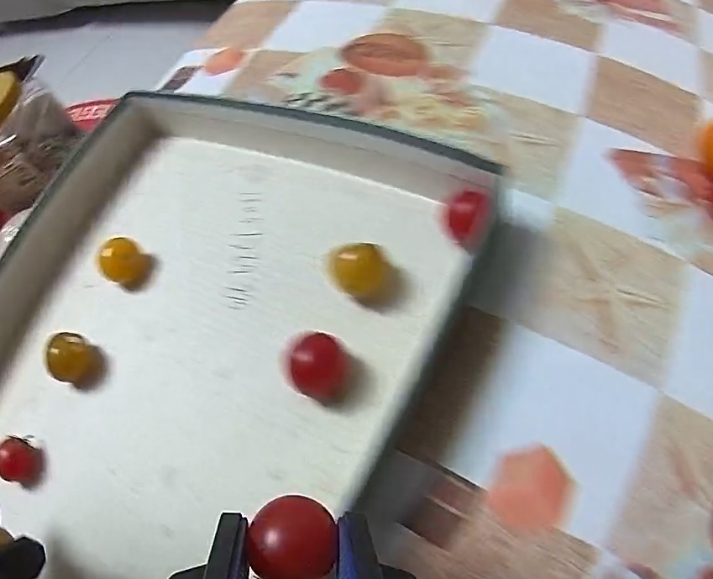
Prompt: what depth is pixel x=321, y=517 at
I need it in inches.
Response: 4.2in

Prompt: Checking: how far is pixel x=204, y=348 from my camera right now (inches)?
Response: 8.2in

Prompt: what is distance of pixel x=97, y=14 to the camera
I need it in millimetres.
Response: 1623mm

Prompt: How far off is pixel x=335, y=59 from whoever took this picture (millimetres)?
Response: 290mm

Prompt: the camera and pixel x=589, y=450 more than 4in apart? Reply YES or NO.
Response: YES

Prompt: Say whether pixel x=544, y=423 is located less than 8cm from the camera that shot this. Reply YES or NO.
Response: NO

